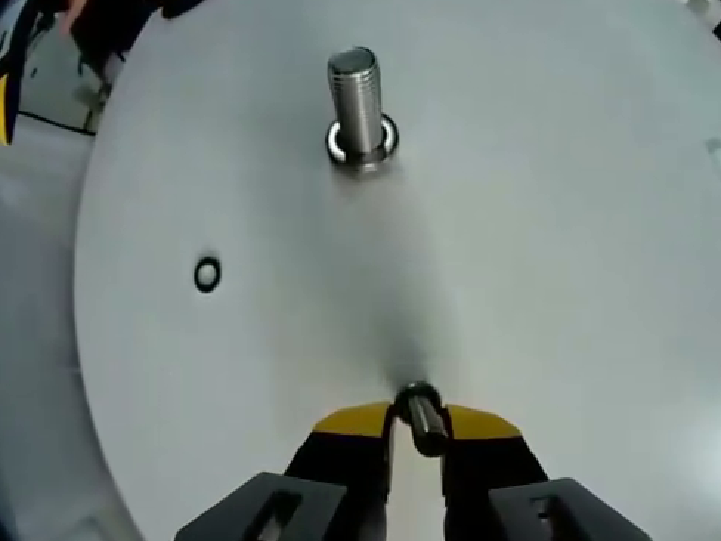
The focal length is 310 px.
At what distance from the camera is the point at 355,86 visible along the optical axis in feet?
0.324

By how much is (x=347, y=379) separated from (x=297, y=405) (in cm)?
2.8

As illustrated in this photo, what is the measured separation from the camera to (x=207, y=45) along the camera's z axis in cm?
20.8

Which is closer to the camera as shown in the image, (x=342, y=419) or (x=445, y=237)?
(x=342, y=419)

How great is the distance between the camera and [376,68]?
0.095 metres

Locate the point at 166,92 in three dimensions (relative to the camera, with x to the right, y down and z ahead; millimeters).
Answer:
(-173, -149, 198)

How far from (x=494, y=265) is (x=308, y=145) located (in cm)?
11.8

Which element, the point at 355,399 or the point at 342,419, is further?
the point at 355,399

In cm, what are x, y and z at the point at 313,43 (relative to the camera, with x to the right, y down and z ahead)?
(-4.1, -16.7, 18.7)

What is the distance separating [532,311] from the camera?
132 millimetres

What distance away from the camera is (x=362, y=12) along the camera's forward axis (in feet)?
0.634

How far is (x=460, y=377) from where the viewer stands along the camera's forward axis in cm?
13.0

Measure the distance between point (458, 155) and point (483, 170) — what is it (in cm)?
1.6

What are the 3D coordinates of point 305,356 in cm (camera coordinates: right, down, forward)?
(-2.6, 4.0, 14.0)

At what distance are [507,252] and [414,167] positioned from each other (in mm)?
64

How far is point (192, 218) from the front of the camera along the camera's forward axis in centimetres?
16.4

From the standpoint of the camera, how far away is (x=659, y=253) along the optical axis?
12.8 centimetres

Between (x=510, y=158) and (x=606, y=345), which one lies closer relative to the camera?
(x=606, y=345)

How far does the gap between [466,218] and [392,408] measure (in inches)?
3.78

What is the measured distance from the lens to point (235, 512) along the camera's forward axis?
4.9cm

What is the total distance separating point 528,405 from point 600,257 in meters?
0.089
